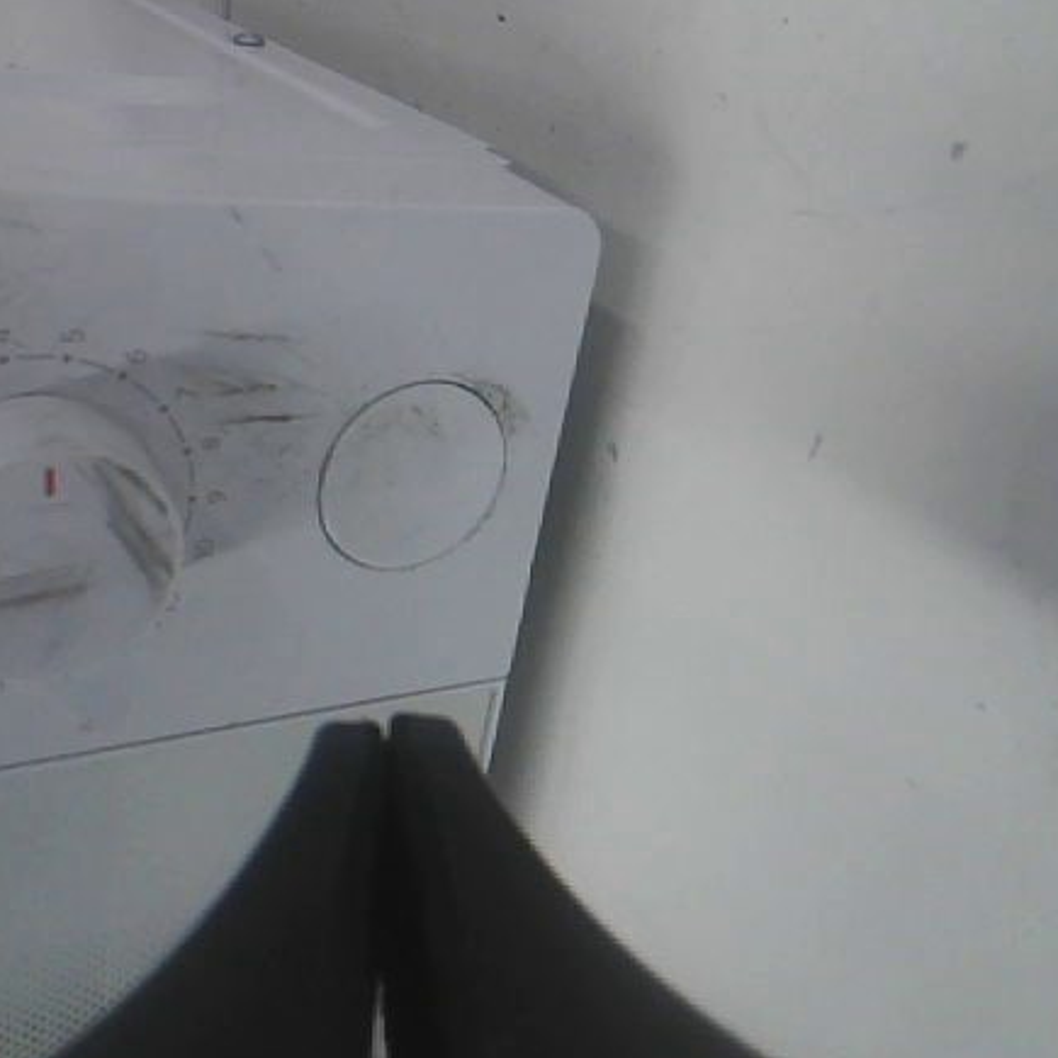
- Gust hitting the round dial on its outward-facing side: would it move right or left in the photo?
- Right.
- Project the centers of the flat circular button seen at [414, 477] and the round dial onto the image's horizontal axis. Which end of the resulting interval, left or right, comes from the round dial?
- Left.
